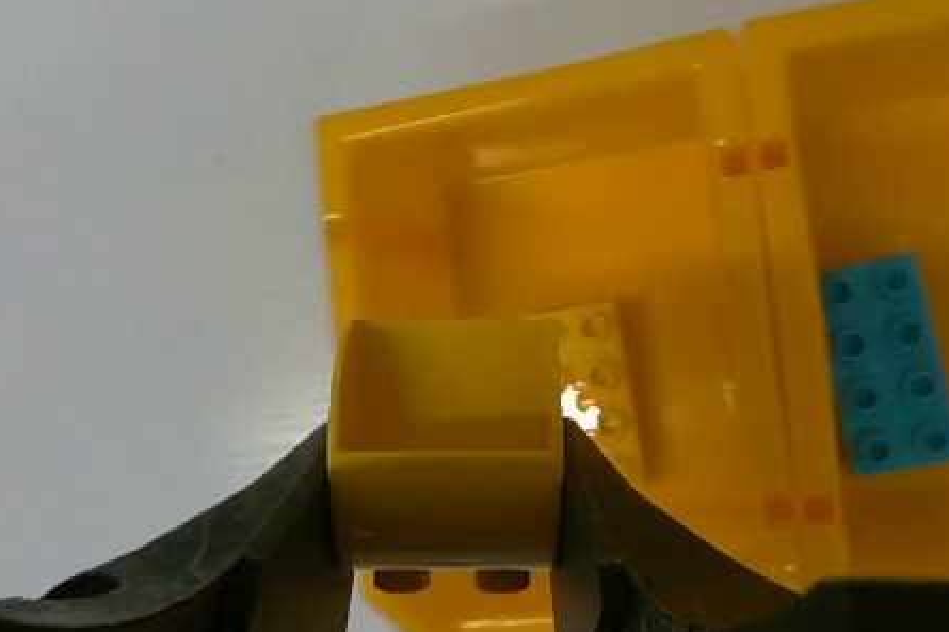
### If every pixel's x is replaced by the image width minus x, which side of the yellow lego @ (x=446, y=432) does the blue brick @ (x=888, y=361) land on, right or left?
Left.

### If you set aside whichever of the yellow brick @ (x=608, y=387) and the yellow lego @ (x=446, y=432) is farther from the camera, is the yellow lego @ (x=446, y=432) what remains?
Yes.

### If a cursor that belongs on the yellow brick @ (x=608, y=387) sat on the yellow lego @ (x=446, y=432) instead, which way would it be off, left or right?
Left.

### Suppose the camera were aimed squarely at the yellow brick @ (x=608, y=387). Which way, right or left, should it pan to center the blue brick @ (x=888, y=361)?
Right.

